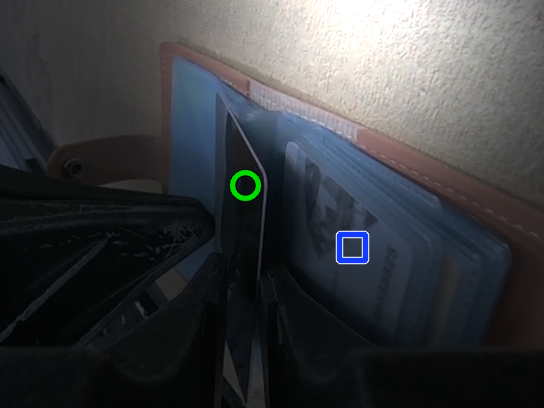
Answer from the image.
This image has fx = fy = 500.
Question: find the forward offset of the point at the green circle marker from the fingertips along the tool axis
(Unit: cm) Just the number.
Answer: 1.0

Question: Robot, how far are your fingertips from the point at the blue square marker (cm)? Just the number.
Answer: 5.2

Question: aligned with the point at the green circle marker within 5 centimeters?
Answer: yes

